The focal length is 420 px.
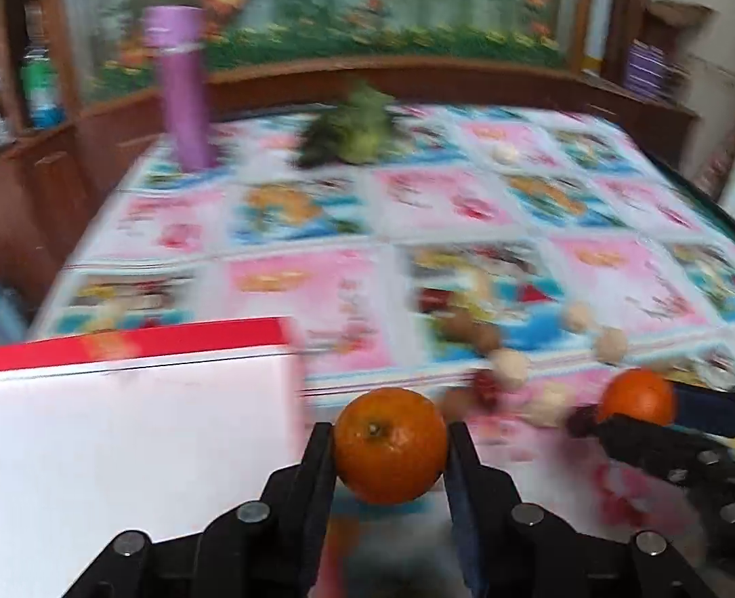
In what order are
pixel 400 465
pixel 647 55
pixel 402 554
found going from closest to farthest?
1. pixel 400 465
2. pixel 402 554
3. pixel 647 55

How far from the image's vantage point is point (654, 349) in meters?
0.262

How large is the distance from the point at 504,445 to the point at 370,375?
90 mm

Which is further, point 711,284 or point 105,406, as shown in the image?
point 711,284

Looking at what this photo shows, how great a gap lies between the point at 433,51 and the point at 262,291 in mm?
1274

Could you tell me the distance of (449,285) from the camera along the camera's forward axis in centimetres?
31.6

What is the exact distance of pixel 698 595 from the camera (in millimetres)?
39

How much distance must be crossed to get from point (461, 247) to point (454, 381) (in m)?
0.144

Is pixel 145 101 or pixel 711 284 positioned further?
pixel 145 101

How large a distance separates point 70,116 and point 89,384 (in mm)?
1345

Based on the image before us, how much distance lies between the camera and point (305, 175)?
0.463m

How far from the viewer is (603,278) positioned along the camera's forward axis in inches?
12.74

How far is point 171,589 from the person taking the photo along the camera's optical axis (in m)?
0.059

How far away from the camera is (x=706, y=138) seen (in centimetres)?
125.6

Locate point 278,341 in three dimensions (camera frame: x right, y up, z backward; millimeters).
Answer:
(-56, -26, -254)

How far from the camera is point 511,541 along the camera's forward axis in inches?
2.62

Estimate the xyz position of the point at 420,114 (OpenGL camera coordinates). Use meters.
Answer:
(0.079, 0.289, -0.603)

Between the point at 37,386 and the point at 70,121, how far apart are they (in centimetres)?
129.5

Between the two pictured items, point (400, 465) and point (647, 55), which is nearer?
point (400, 465)

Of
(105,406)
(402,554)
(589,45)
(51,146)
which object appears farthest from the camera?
(589,45)

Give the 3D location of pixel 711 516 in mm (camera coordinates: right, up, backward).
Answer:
(99, -61, -77)

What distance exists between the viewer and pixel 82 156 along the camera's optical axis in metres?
1.145

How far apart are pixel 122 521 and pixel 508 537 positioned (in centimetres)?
19.4
